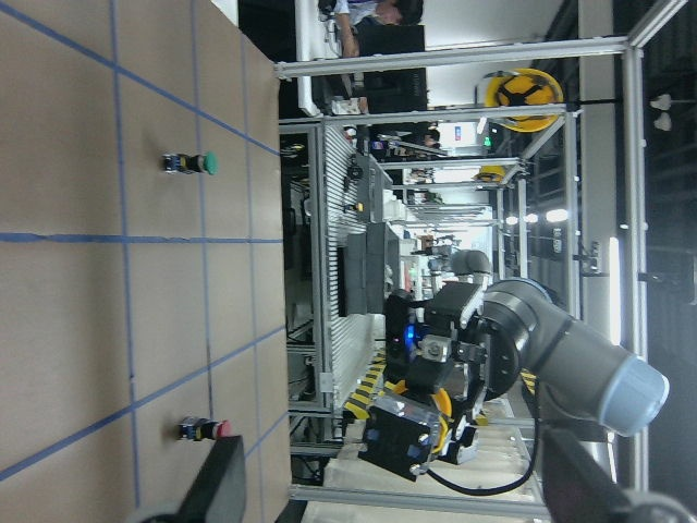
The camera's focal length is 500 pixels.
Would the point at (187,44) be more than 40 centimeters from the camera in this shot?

yes

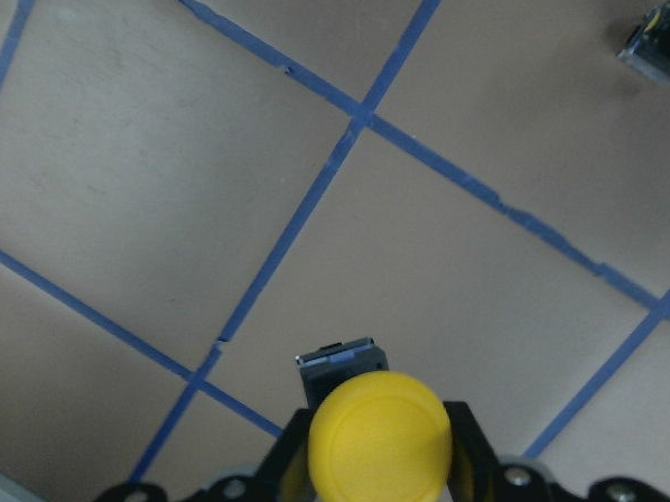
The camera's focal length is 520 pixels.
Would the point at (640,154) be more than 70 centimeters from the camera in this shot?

no

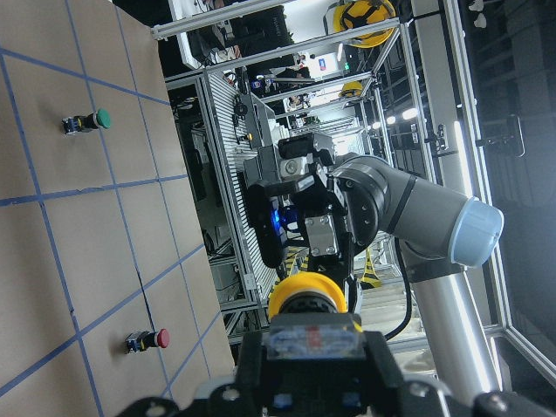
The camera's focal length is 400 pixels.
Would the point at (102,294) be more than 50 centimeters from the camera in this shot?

yes

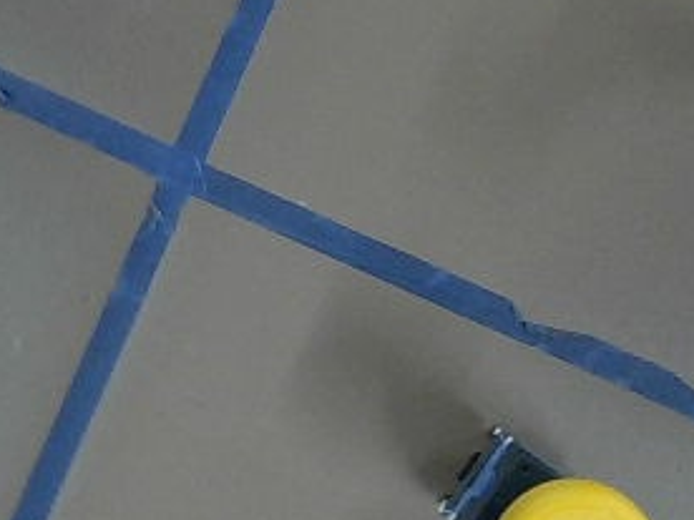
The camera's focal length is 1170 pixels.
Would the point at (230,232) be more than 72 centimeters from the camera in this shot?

no

